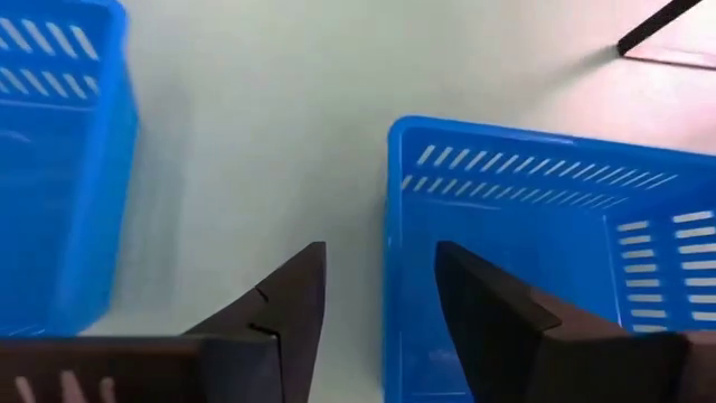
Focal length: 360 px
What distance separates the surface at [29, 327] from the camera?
136 millimetres
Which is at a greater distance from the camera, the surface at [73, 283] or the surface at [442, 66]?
The surface at [442, 66]
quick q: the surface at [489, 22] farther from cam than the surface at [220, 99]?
Yes
